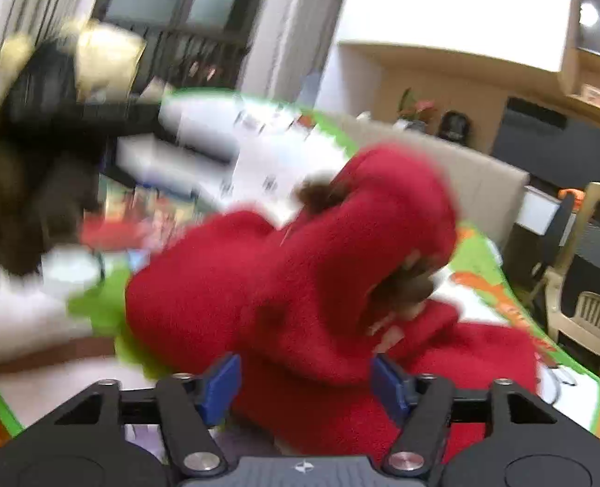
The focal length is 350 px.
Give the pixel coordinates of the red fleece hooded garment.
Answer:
(313, 299)

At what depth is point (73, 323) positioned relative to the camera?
26.3 centimetres

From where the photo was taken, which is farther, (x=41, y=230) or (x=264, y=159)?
(x=264, y=159)

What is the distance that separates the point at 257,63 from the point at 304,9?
26.88 inches

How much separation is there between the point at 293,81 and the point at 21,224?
3.015 metres

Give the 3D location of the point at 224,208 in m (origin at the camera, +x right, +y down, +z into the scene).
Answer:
(-0.146, -0.069, 0.663)

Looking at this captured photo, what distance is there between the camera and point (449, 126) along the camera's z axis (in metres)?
1.933

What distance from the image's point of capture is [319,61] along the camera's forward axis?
9.408 ft

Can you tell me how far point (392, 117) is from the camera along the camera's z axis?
92.49 inches

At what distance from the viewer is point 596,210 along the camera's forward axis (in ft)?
2.578

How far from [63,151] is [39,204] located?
37 millimetres

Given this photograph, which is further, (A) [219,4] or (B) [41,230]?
(A) [219,4]

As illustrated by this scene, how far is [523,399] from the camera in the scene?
0.070 meters

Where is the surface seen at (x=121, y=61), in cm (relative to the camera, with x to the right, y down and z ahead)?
(-58.9, -62.5, 93.8)

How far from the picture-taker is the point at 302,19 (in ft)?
8.574

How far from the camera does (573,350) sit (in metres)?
0.834

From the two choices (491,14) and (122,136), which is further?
(491,14)

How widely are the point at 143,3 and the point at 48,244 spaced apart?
2.756 m
